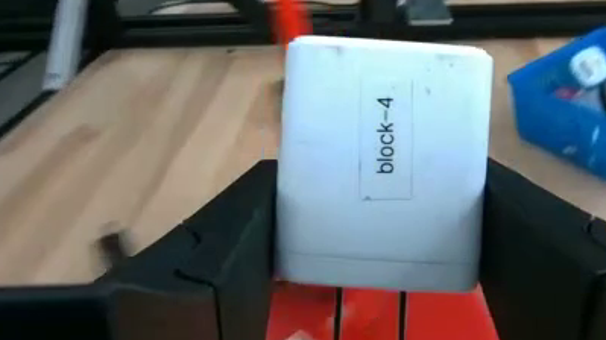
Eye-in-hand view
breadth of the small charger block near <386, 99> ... 0.036 m
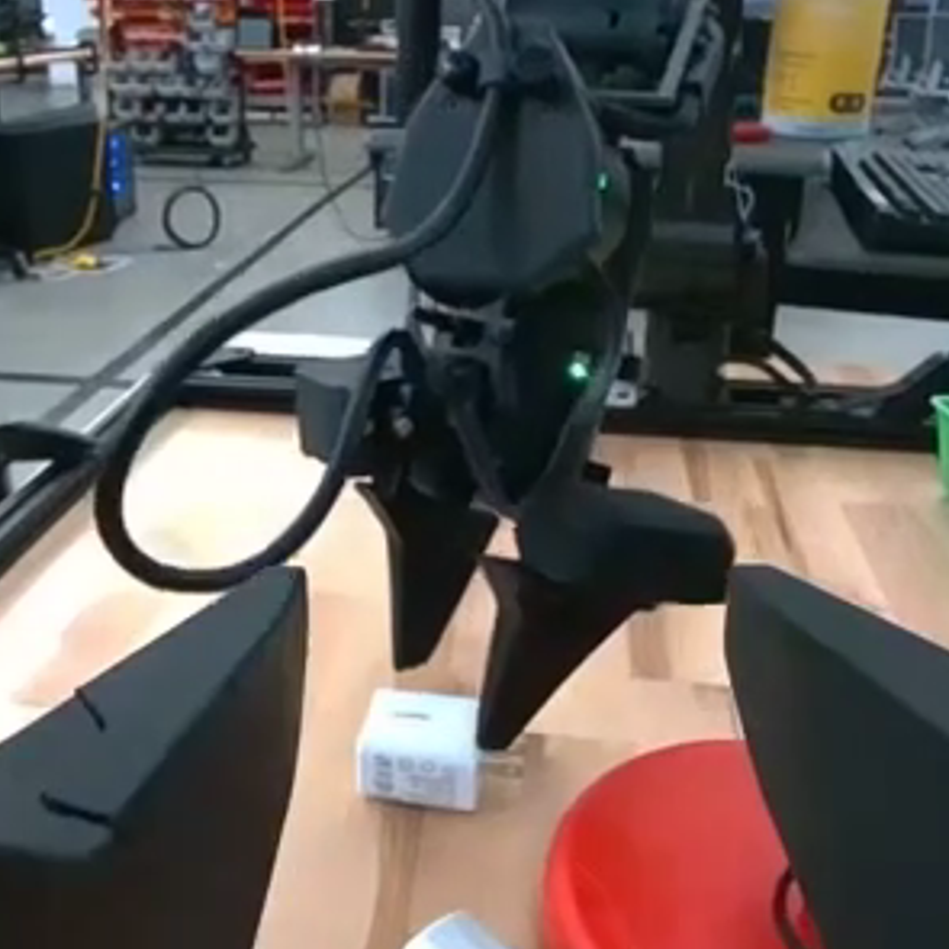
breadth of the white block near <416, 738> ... 0.042 m
